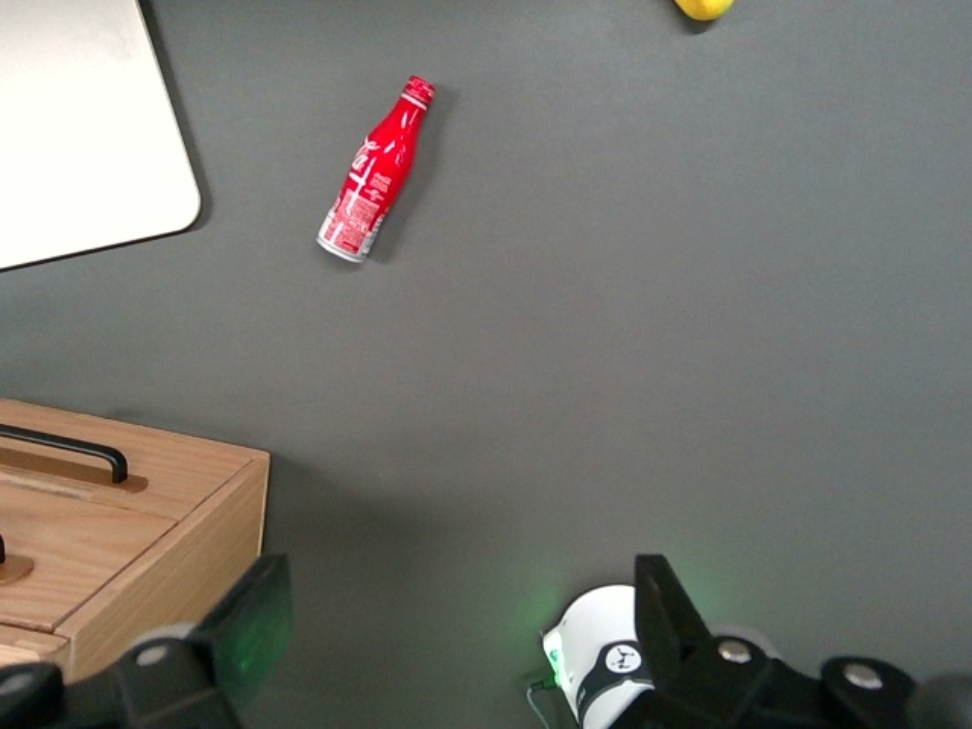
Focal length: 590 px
A ruler laid along the bottle would read about 18.6 cm.
A gripper closing on the bottle needs an opening of about 5.1 cm.
